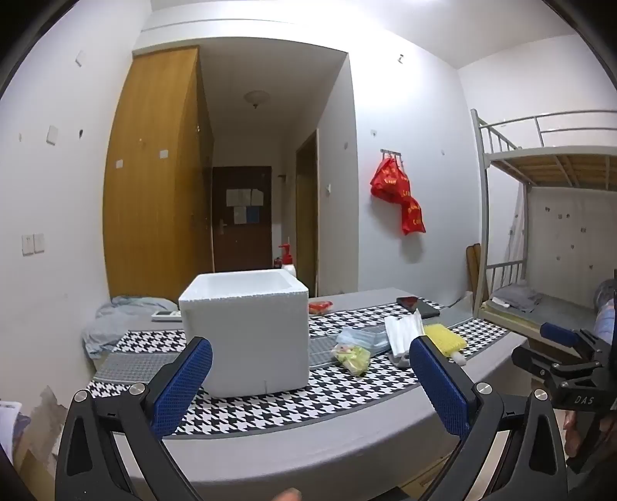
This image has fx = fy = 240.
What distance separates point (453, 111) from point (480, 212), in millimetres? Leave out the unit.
1174
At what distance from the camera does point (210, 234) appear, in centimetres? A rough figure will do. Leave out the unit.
369
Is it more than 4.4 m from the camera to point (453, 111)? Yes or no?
no
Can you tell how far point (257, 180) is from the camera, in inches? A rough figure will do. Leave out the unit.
152
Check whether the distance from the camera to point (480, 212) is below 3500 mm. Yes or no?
yes
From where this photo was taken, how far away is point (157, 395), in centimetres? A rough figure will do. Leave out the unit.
6
